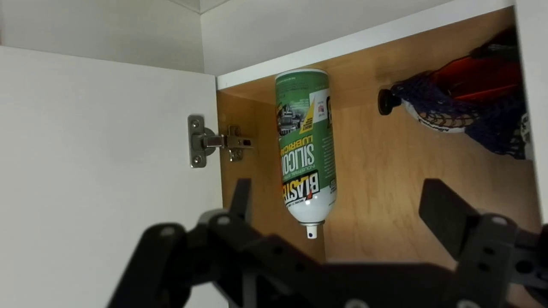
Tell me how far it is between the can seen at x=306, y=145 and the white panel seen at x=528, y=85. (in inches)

They're about 7.8 in apart.

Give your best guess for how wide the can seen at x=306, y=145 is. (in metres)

0.063 m wide.

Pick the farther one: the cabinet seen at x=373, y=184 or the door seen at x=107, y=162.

The more distant is the cabinet.

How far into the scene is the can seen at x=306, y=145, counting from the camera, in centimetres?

Close to 35.3 cm.

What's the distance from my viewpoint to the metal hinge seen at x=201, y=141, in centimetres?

The metal hinge seen at x=201, y=141 sits about 40.0 cm away.

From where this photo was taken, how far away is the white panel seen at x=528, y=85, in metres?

Somewhere near 0.224 m.

